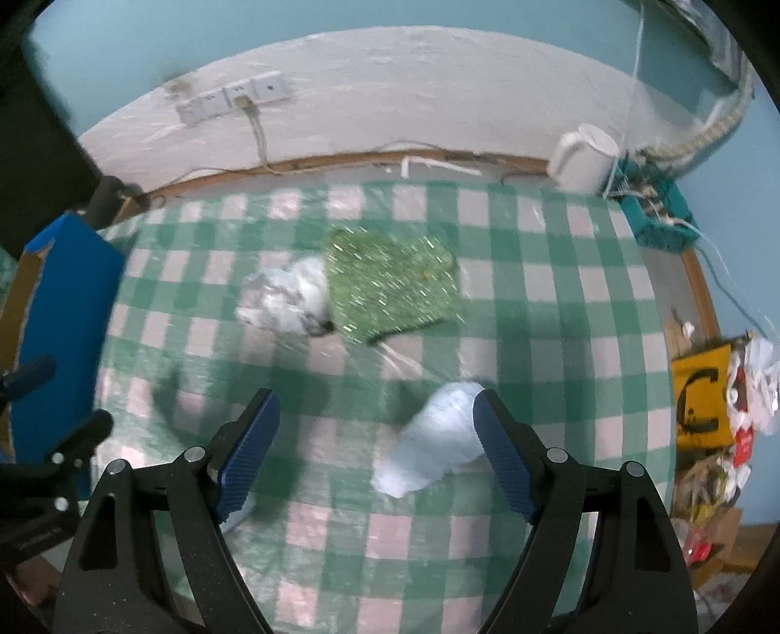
Query: Hit the white kettle from its left side, as seen in the image: would it move toward the picture's middle?
Result: No.
Query: Suppose the image were accidentally flipped top-to-bottom. On which side of centre would the white kettle then be, right or left?
Result: Right.
